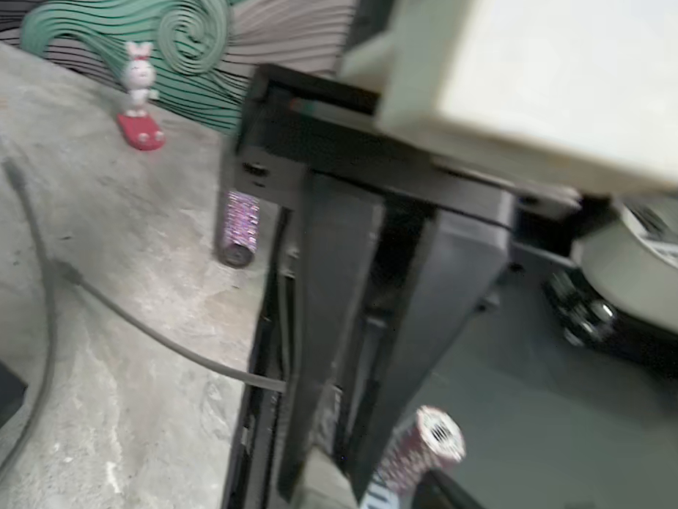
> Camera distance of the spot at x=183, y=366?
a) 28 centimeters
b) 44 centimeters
b
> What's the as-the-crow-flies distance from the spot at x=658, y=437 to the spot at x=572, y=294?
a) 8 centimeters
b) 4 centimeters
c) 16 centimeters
c
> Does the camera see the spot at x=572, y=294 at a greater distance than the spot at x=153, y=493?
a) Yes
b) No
a
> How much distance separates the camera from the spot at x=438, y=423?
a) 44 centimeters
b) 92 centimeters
a
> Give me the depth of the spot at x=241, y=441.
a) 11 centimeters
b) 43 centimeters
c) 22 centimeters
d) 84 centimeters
b
